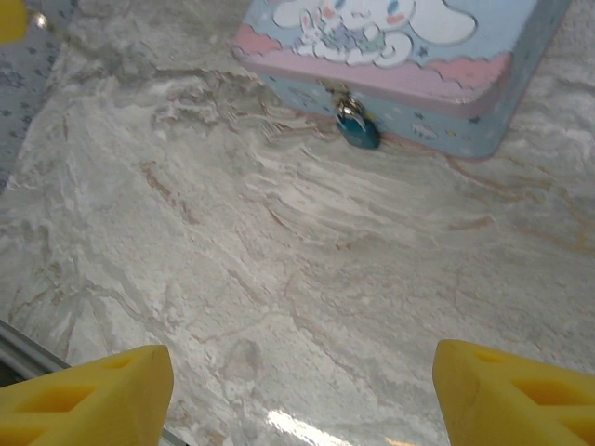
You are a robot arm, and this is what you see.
- from the fingertips, is the pale blue cartoon tin at (439,70) under 30 centimetres away
= Yes.
- If we only count the gripper's forward direction, how far is the tiny blue padlock at (360,132) from the fingertips? Use cm. Digits only.
= 17.4
- Based on this wrist cam shot, is the tiny blue padlock at (360,132) left of where the TCP is now?
= No.
- Q: Based on the wrist camera image, which vertical direction must the end effector shift to point directly at the tiny blue padlock at (360,132)?
= up
